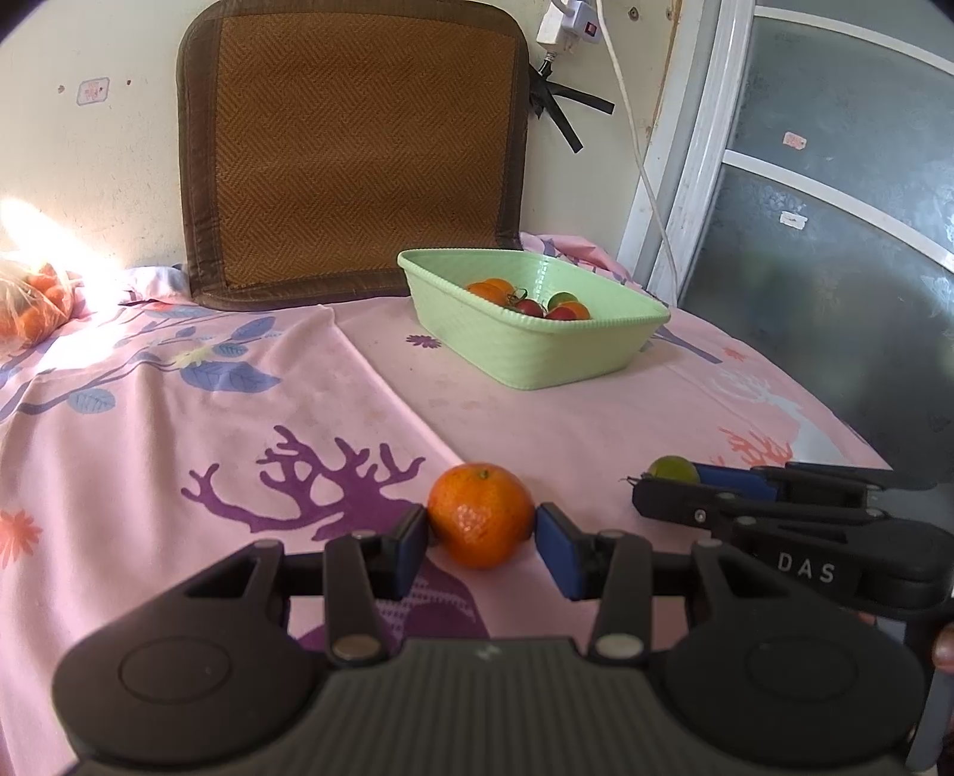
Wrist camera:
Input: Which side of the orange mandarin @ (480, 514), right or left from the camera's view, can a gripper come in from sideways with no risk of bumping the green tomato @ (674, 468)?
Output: left
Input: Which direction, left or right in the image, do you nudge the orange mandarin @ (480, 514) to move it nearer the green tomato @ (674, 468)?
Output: right
